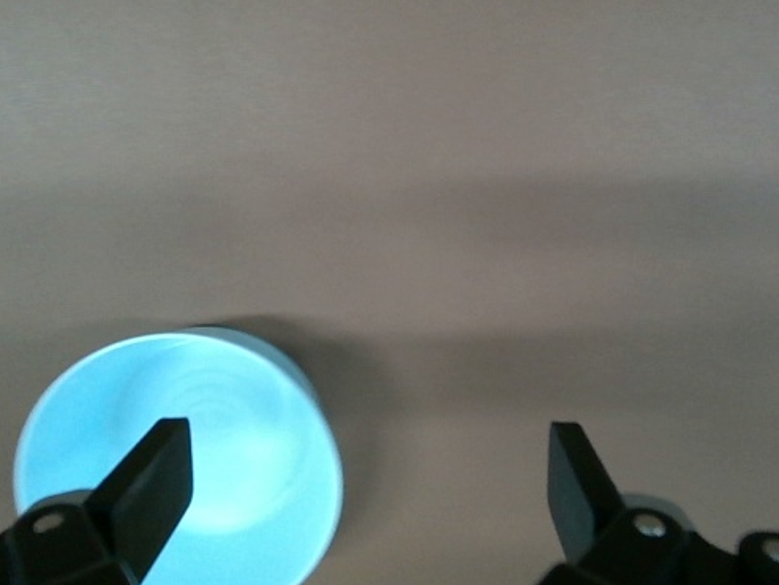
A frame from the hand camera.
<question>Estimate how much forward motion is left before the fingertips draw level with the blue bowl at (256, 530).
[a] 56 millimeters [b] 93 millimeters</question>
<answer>[b] 93 millimeters</answer>
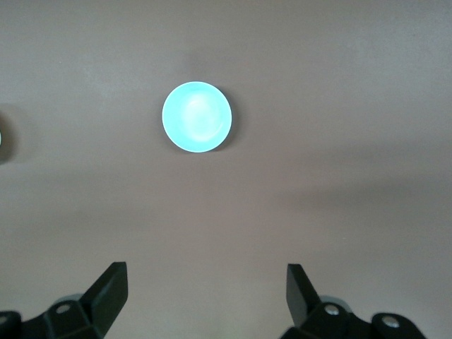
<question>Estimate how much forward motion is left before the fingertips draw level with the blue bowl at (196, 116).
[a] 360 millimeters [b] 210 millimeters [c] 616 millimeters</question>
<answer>[a] 360 millimeters</answer>
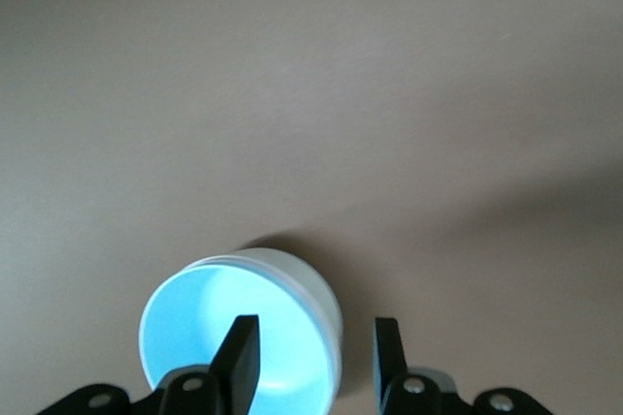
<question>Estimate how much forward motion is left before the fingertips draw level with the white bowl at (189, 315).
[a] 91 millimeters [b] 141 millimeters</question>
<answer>[b] 141 millimeters</answer>
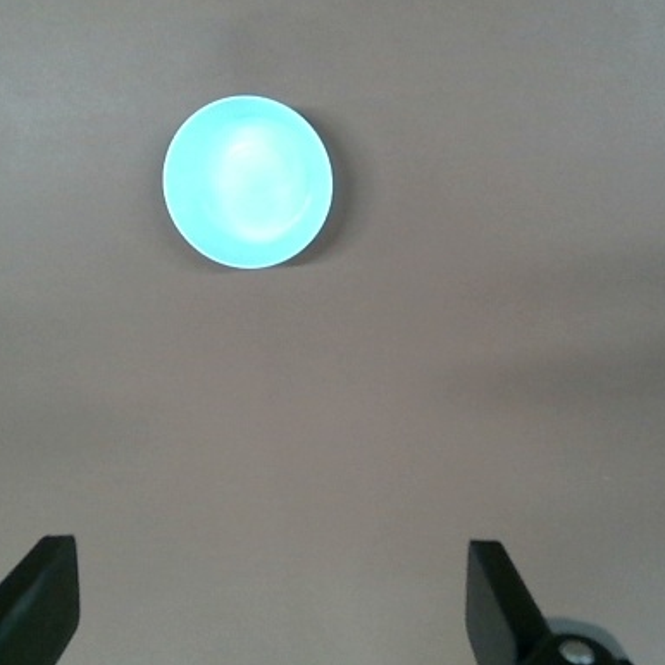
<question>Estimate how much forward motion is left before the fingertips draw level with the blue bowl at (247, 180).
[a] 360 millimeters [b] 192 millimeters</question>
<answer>[a] 360 millimeters</answer>
